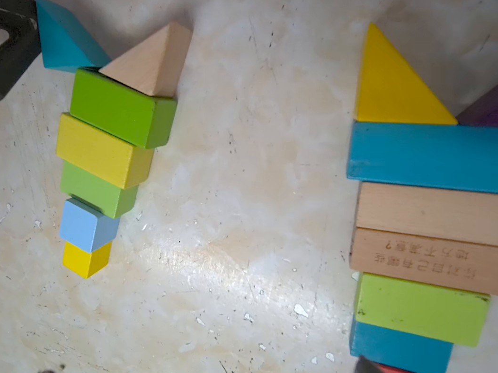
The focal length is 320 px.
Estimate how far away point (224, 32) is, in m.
0.20
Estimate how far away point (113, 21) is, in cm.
21.9
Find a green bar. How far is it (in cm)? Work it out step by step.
Pixel: (131, 115)
Edges: (72, 92), (171, 128)
Apparent size = √((171 − 72)² + (128 − 92)²) = 105 px
Physical size ≈ 6.7 cm
Distance from the camera = focal length × physical size / apparent size = 320 × 6.7 / 105 = 20.4 cm
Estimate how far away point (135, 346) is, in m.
0.28
